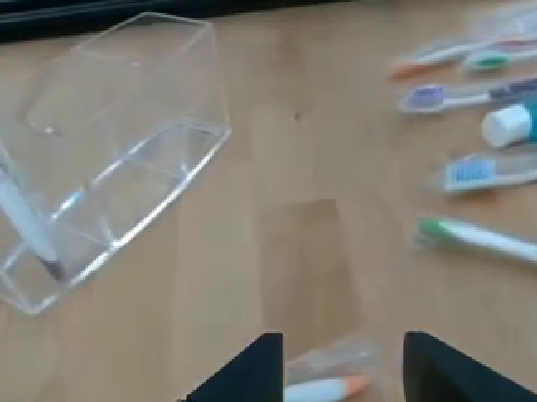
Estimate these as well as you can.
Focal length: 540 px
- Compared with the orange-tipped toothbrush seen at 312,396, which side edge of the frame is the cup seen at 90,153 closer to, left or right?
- left
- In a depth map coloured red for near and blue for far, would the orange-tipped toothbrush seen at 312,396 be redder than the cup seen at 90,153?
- yes
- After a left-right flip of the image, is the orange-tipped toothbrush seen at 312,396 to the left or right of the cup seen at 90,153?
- left
